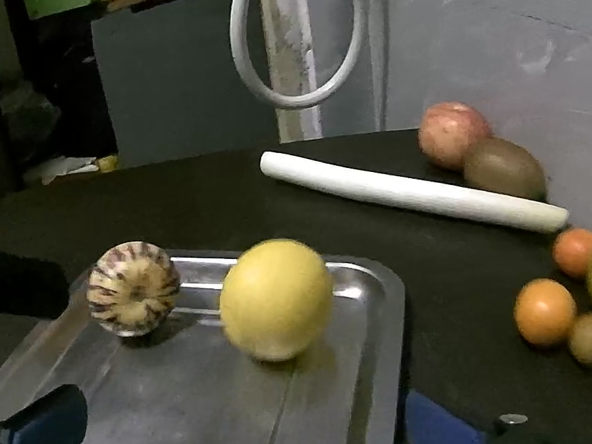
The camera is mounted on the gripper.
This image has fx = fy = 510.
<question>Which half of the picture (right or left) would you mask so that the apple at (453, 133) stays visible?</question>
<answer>left</answer>
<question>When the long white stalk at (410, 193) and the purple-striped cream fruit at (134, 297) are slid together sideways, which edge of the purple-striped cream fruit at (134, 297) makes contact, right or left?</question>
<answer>right</answer>
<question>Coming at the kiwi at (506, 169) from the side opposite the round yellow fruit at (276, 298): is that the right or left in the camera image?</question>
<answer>right</answer>
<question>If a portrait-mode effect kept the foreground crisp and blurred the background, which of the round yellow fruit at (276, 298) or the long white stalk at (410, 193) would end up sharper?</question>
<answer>the round yellow fruit</answer>
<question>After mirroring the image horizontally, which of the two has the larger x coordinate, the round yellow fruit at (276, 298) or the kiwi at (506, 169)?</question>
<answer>the round yellow fruit</answer>
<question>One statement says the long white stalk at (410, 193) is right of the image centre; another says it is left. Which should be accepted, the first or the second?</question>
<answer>the first</answer>
